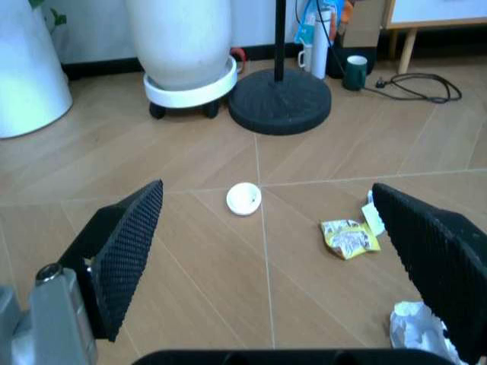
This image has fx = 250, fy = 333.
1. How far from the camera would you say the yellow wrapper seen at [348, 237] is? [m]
About 0.556 m.
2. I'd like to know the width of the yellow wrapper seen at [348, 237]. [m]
About 0.111 m.
